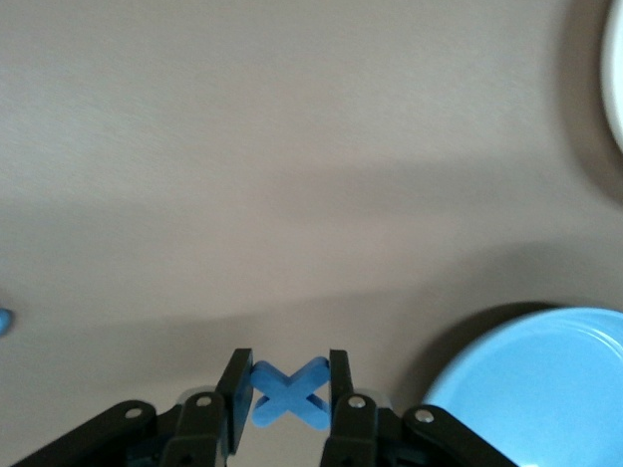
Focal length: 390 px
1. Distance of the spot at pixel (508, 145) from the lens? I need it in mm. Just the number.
230
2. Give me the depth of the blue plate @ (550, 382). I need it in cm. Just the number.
25.8
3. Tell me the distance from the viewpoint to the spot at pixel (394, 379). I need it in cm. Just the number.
25.1
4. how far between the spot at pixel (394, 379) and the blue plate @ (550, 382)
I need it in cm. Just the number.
10.9
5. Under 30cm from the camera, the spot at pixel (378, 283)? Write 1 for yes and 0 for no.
1
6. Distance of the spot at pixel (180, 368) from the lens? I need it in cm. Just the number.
23.4
